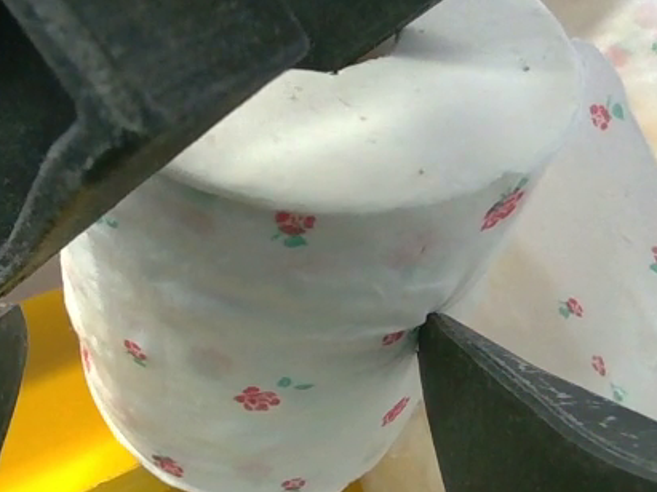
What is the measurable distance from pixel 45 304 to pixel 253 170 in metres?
0.264

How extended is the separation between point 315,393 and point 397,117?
0.054 m

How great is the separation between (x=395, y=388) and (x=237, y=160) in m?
0.067

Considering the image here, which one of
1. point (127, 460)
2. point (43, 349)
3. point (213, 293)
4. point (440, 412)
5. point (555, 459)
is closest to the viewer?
point (555, 459)

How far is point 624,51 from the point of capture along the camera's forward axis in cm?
29.8

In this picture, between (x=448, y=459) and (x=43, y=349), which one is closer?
(x=448, y=459)

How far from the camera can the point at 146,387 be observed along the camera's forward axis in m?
0.130

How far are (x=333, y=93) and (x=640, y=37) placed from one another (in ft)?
0.739

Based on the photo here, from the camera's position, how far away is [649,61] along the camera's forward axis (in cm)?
30.1

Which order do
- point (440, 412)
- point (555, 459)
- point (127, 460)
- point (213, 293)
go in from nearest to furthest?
point (555, 459) → point (213, 293) → point (440, 412) → point (127, 460)

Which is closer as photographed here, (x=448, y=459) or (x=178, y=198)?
(x=178, y=198)

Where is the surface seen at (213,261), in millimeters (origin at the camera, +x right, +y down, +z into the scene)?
(-18, 2, 107)

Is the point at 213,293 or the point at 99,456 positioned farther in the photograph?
the point at 99,456

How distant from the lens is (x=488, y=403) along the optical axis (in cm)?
11.1

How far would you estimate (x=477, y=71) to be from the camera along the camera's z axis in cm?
13.1

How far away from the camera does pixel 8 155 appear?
75mm

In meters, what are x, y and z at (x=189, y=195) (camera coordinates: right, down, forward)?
(-0.021, -0.007, 0.101)

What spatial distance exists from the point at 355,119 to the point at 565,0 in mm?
214

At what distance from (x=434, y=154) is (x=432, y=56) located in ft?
0.092

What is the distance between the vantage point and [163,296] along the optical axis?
11.4 cm

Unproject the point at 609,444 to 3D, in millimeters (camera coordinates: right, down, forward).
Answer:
(32, 23, 83)

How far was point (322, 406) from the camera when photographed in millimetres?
136

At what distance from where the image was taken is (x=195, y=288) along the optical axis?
11.2 cm
